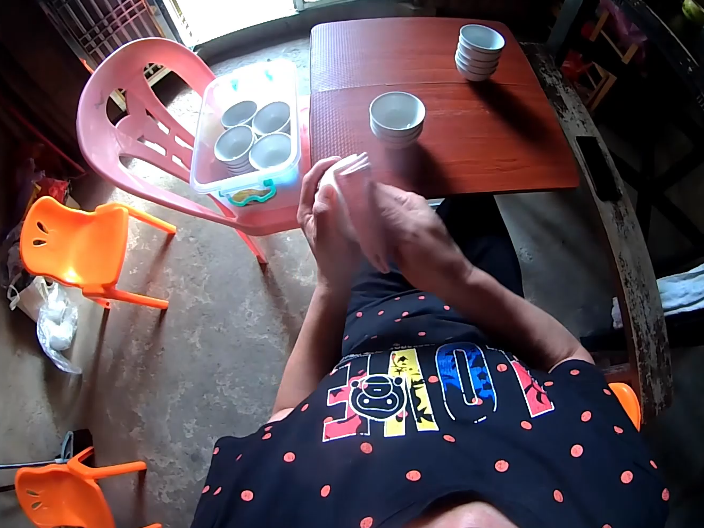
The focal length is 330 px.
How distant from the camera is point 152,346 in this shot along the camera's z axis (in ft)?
3.650

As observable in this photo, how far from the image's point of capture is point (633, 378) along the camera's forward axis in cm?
50.7

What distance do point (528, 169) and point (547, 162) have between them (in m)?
0.057

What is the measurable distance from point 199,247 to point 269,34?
1.196m

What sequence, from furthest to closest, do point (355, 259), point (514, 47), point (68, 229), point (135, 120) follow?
1. point (68, 229)
2. point (514, 47)
3. point (135, 120)
4. point (355, 259)

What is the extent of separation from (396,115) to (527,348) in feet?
1.477

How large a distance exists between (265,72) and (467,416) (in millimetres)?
799

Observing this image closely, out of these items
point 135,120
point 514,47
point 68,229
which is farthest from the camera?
point 68,229

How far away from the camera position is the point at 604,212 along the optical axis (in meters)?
0.593

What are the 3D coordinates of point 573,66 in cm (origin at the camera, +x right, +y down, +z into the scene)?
(112.5, -99.8, 115.4)

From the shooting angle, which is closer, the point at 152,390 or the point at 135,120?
the point at 135,120

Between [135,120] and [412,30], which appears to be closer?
[135,120]

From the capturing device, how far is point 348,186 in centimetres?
27.8

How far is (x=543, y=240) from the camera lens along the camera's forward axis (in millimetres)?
1129

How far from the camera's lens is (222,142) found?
0.672 meters

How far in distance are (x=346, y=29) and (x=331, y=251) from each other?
0.722 metres

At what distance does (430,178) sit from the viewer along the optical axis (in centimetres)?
61.1

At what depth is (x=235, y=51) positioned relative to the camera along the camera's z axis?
57.24 inches

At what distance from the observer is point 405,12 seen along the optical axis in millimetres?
1288

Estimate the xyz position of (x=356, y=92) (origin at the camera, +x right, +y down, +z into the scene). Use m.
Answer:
(0.007, -0.388, 0.673)

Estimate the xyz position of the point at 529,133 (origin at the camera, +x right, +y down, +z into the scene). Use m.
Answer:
(0.395, -0.288, 0.611)

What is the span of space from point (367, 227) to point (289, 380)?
23.6 cm

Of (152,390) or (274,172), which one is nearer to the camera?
(274,172)
